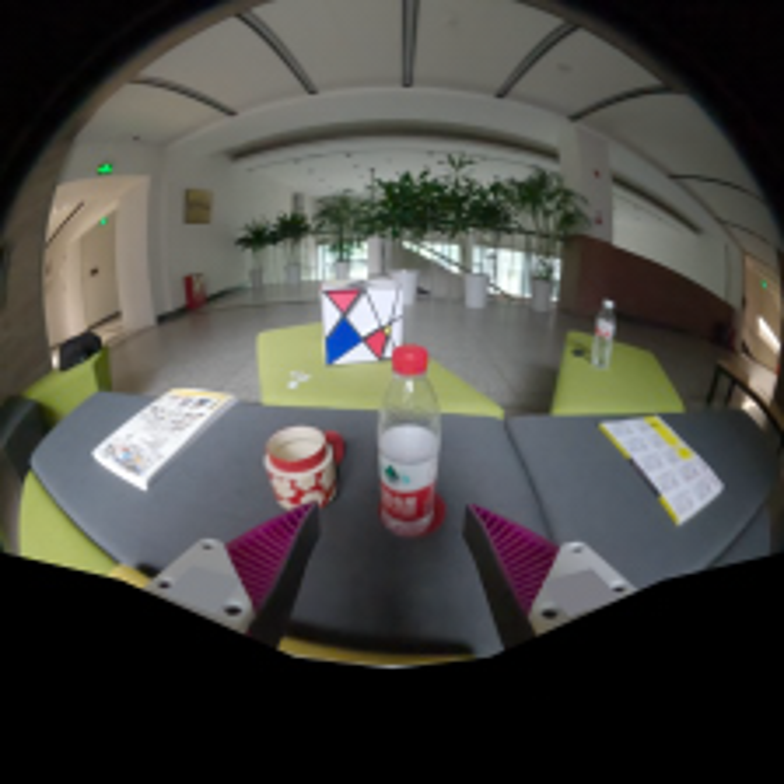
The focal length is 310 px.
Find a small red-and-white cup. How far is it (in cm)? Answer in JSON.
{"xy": [299, 463], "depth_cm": 34.9}
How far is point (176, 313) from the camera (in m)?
3.94
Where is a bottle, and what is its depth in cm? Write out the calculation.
Position in the image: (411, 418)
Edges: (379, 439), (439, 439)
Size in the image = 439 - 379 = 60 px
Actual size ≈ 5.8 cm
Distance from the camera = focal length · actual size / size in the image = 310 · 5.8 / 60 = 30.0 cm
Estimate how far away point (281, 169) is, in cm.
542.8
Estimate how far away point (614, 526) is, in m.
0.32
